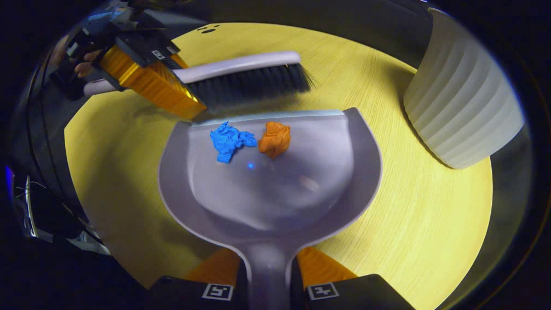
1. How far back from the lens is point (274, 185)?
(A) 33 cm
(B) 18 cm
(B) 18 cm
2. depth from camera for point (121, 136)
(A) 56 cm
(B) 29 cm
(B) 29 cm
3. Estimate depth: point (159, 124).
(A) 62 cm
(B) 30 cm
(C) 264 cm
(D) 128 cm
(B) 30 cm
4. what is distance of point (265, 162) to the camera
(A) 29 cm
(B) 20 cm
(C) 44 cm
(B) 20 cm
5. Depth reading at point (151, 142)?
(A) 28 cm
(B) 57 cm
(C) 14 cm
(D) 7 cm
(A) 28 cm
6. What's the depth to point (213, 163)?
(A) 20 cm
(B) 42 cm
(A) 20 cm
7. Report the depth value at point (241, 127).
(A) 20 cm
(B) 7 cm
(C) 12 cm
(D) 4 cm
(A) 20 cm
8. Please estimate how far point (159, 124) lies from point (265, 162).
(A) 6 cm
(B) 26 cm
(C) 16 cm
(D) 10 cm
(B) 26 cm
